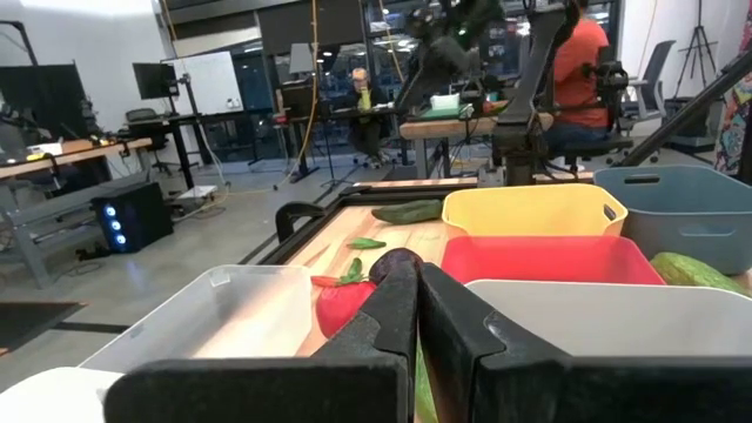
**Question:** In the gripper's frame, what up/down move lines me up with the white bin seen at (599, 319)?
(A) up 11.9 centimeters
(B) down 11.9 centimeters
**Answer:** B

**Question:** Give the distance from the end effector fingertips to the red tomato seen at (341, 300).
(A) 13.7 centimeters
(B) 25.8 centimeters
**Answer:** B

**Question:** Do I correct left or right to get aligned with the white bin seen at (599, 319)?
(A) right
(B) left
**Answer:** A

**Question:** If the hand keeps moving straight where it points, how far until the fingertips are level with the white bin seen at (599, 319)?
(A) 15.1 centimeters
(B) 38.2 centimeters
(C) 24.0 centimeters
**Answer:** A

